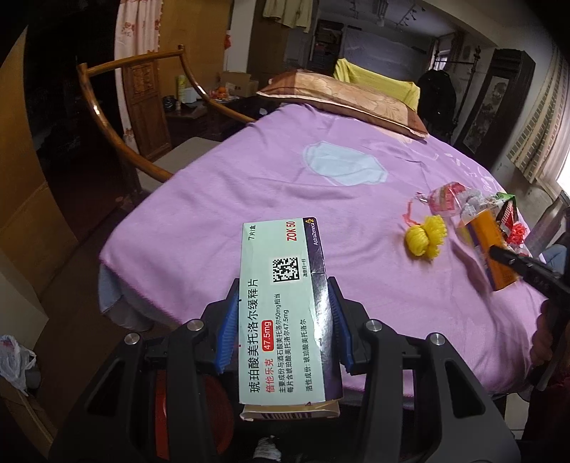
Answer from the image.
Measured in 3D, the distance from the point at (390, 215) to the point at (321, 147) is 19.2 cm.
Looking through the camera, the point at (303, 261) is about 11.4 cm away.
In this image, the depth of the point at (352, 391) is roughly 12.7 cm.
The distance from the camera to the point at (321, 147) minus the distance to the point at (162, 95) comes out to -100.0 cm.
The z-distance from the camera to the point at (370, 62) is 349.1 cm.
